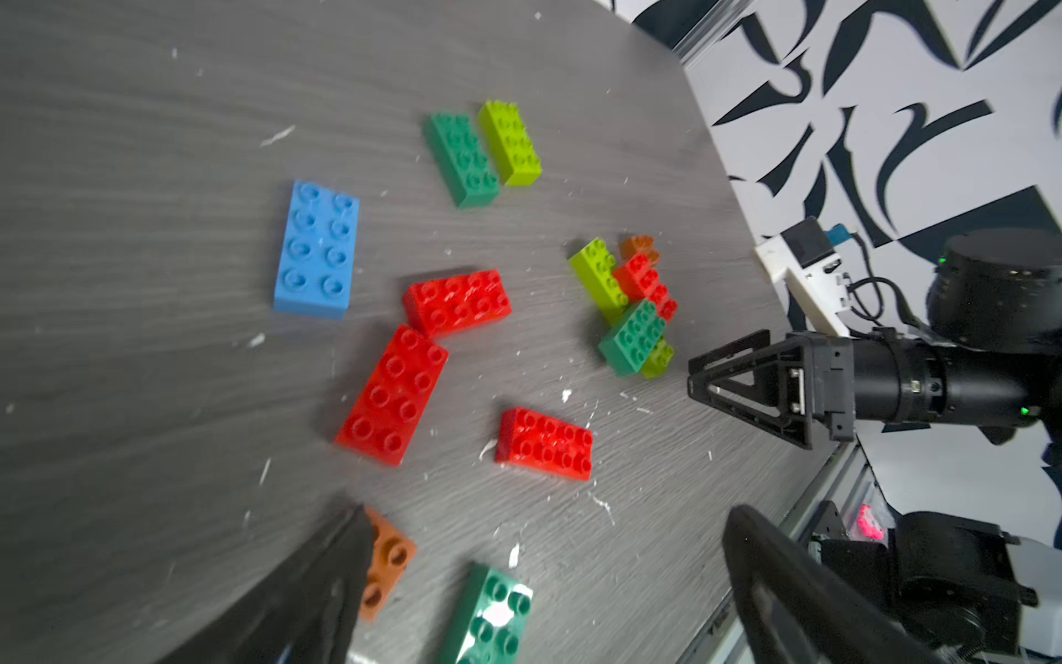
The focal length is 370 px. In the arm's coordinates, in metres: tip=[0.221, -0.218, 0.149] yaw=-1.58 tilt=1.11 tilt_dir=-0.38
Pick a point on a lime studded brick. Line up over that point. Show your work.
Lime studded brick: pixel (518, 162)
Spot straight below the gripper: (403, 536)
Gap right in the picture ~ 0.044 m
Gap up in the picture ~ 0.253 m
Picture right, in the arm's axes = (cos(yaw), sin(yaw)) = (cos(-1.58), sin(-1.58)) = (-0.009, -1.000)
Picture up, in the arm's axes = (-sin(yaw), cos(yaw)) = (1.000, -0.009)
Move = gap right * picture right + gap up * picture up = 0.044 * (-0.009, -1.000) + 0.253 * (1.000, -0.009) = (0.253, -0.046) m
Target = tip + move = (0.221, -0.218) + (0.253, -0.046) = (0.474, -0.264) m
Distance to move = sqrt(0.253**2 + (-0.046)**2) = 0.257 m
Lined up before moving (within 0.02 m)? 0.257 >= 0.02, so no
